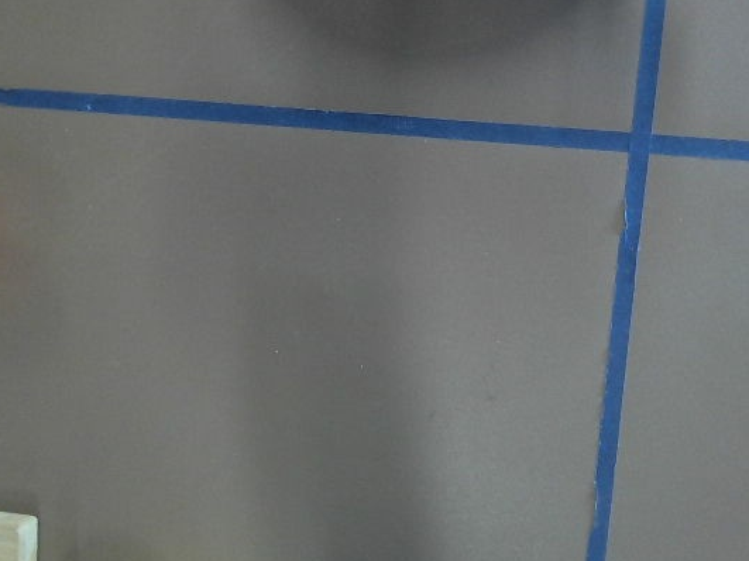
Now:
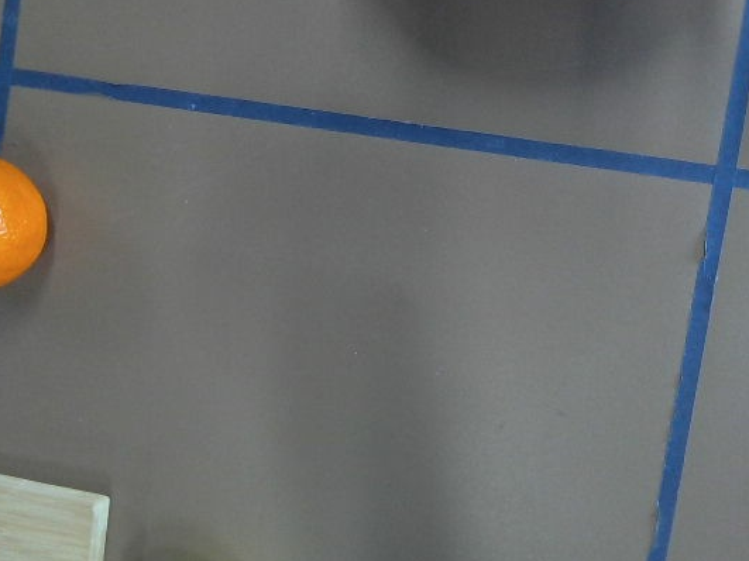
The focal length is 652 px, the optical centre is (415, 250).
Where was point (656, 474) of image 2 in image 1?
[592, 452]
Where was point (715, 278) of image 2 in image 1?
[638, 248]
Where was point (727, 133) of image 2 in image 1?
[639, 98]
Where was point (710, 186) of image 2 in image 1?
[626, 154]
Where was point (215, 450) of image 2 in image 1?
[141, 461]
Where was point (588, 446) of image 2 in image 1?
[521, 429]
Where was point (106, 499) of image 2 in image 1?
[33, 519]
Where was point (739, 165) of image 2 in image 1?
[654, 130]
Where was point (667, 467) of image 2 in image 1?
[603, 444]
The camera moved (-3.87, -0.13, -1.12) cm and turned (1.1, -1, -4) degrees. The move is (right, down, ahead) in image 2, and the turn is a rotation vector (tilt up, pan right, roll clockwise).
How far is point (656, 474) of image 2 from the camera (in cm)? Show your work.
Same point in image 1: (592, 452)
Lens distortion: small
With the camera's turn undone = (592, 452) rotated by (-1.1, 1, 4) degrees = (590, 479)
Disparity in x = 590 − 656 = -66 px
Pixels from centre = 590 − 415 = 175 px
Depth = (focal length × move right − pixels from centre × move ahead) / disparity = (652 × (-3.87) − 175 × (-1.12)) / (-66) = (-2523.24 − (-196)) / (-66) = -2327.24 / (-66) = 35.3 cm
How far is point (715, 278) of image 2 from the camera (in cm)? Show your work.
Same point in image 1: (638, 248)
Lens distortion: small
With the camera's turn undone = (638, 248) rotated by (-1.1, 1, 4) degrees = (650, 277)
Disparity in x = 650 − 715 = -65 px
Pixels from centre = 650 − 415 = 235 px
Depth = (focal length × move right − pixels from centre × move ahead) / disparity = (652 × (-3.87) − 235 × (-1.12)) / (-65) = (-2523.24 − (-263.2)) / (-65) = -2260.04 / (-65) = 34.8 cm
